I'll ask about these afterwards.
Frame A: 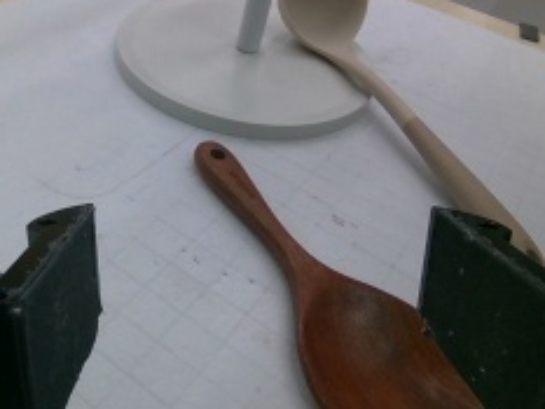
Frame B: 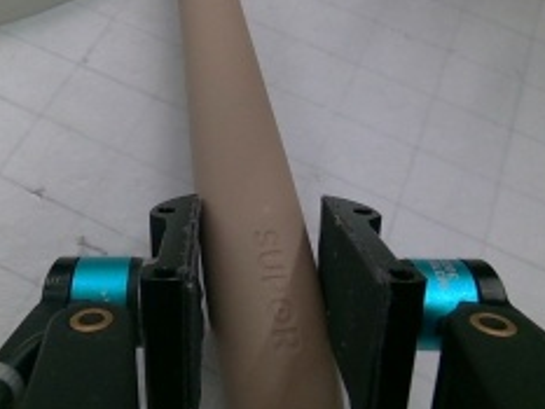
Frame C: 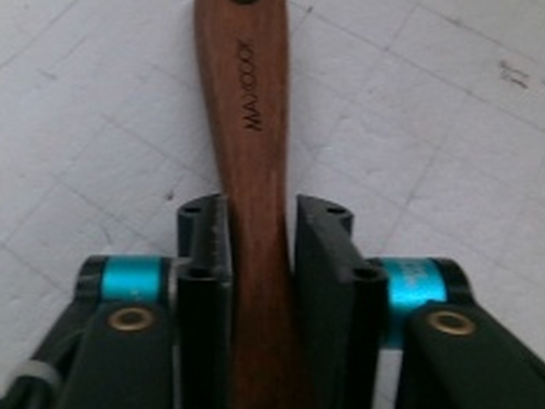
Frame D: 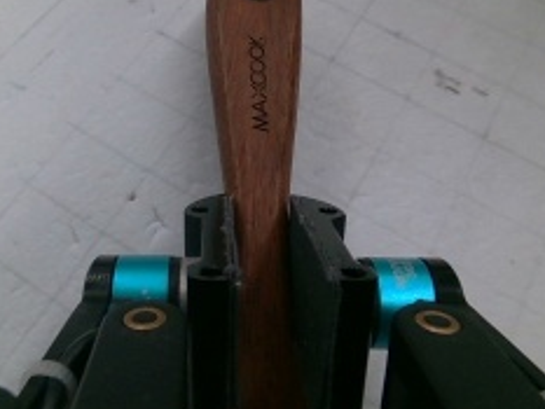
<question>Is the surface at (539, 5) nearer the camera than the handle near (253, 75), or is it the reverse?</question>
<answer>The handle near (253, 75).</answer>
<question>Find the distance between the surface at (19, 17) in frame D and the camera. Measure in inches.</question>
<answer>5.6 in.</answer>
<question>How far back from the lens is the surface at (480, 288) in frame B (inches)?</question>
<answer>3.0 in.</answer>
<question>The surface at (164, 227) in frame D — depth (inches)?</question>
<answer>4.9 in.</answer>
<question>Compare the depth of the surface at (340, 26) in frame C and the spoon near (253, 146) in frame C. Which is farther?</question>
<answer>The surface at (340, 26) in frame C.</answer>
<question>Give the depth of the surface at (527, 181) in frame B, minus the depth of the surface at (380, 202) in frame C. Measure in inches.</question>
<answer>1.1 in.</answer>
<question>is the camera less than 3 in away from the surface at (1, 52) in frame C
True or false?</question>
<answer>False.</answer>
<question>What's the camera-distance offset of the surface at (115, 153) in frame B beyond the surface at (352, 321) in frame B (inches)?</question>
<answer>2.1 in.</answer>
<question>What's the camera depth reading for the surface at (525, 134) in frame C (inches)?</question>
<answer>5.3 in.</answer>
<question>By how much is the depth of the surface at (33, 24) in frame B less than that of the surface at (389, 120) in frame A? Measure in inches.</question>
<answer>10.2 in.</answer>
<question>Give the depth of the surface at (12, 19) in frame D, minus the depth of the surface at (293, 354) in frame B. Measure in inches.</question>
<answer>2.5 in.</answer>
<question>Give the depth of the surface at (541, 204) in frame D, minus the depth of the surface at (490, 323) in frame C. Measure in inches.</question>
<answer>2.9 in.</answer>
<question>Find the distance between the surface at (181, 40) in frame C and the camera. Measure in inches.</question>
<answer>5.3 in.</answer>
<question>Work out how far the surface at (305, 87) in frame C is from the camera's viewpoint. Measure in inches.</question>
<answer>5.3 in.</answer>
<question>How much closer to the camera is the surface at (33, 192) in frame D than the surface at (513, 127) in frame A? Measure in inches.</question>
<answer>12.2 in.</answer>
